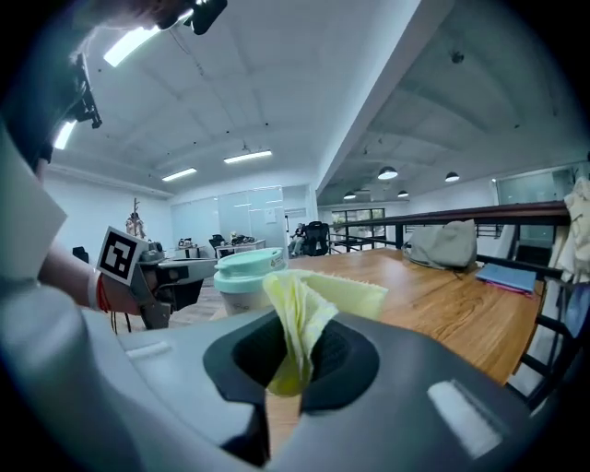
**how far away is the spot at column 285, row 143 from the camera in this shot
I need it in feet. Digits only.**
12.4

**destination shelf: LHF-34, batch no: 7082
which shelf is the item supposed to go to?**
it should go to shelf LHF-34.

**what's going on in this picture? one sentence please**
a gripper is holding a yellow cloth over a wooden table in a big white-ceilinged office or workshop space, with a mint green lidded container just behind it.

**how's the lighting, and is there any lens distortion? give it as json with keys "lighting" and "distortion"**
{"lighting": "bright indoor light with ceiling lamps on", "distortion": "strong fisheye curve with dark corners"}

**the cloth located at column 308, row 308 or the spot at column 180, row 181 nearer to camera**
cloth located at column 308, row 308

